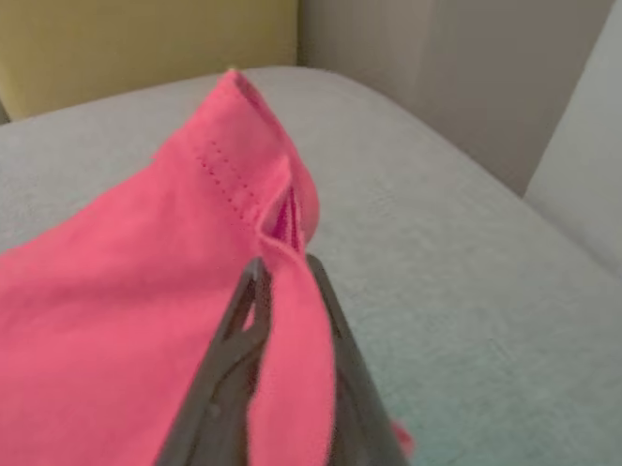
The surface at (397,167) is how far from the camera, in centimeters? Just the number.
25.7
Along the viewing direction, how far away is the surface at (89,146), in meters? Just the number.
0.262
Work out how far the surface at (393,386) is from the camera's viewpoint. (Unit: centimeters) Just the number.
16.9
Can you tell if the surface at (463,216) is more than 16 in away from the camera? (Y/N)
N.
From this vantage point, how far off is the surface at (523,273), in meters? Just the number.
0.207
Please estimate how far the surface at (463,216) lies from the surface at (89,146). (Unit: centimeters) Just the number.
21.1
